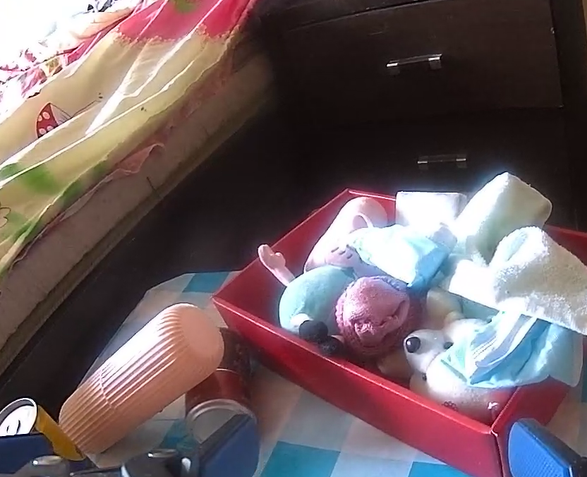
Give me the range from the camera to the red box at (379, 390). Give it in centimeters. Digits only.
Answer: 31.0
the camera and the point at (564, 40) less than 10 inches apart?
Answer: no
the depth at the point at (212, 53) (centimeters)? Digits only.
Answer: 79.9
